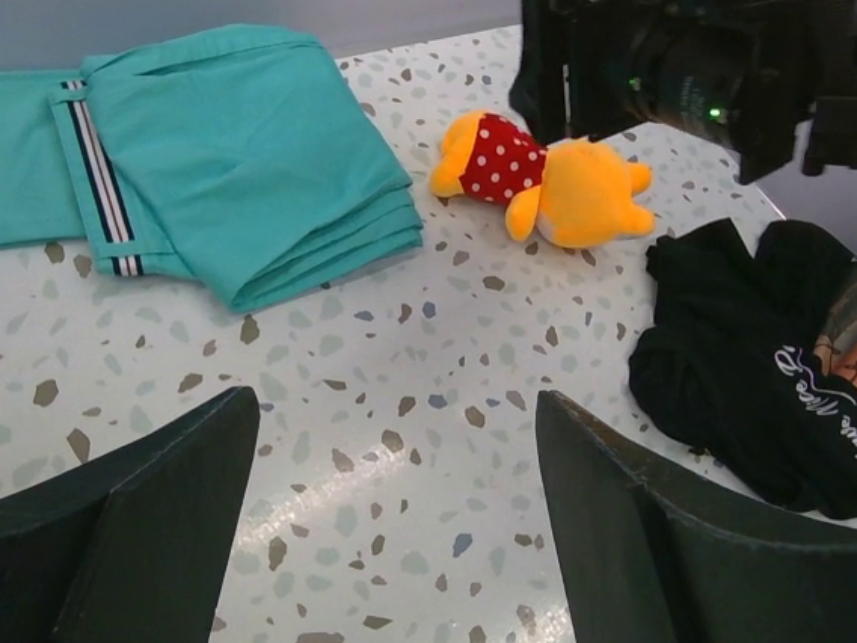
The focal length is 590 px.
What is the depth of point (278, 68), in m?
0.522
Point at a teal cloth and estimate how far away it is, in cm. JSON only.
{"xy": [245, 171], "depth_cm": 45.6}
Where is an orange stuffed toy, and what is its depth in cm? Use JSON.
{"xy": [571, 187], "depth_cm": 51.3}
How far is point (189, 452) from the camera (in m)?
0.104
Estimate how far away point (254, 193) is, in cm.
45.9
